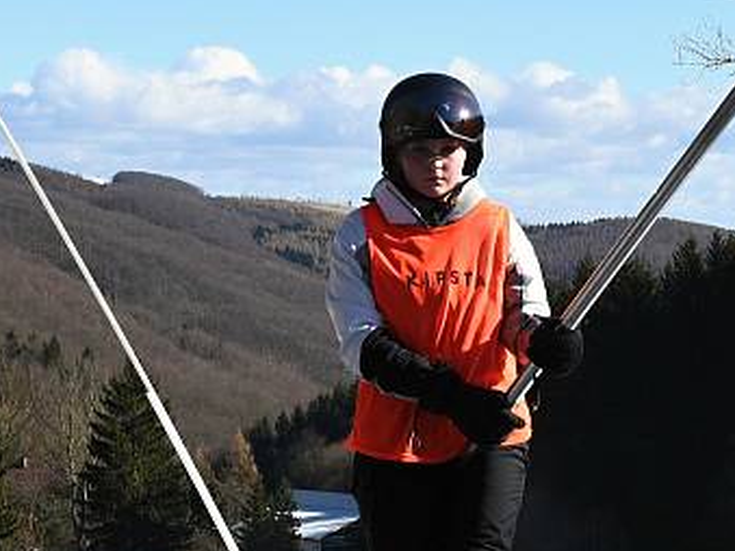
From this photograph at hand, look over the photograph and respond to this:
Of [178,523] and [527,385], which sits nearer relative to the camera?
[527,385]

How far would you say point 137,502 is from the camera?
75.4 metres

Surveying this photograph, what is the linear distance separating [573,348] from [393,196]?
2.36 ft

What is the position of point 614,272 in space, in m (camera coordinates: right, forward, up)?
(0.65, 5.77, 0.01)

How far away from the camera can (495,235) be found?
20.3 ft

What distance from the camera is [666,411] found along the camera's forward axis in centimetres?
6879

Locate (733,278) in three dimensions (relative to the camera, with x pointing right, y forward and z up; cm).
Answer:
(1113, 6639, -10)

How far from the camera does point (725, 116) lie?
5.50m

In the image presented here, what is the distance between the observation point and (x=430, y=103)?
6.17 meters

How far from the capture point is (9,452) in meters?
75.3

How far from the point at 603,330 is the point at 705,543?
24.5 ft

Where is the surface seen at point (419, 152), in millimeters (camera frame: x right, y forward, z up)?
(146, 6160, 343)

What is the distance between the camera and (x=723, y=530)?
68.0m

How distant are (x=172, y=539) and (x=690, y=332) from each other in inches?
842

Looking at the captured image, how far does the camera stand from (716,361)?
67.3 meters

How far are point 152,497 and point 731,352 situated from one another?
21.1 meters

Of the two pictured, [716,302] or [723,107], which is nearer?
[723,107]

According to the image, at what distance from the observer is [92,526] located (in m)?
80.1

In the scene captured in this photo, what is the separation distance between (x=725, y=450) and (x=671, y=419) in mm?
2503

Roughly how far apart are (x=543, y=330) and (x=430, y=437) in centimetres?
45
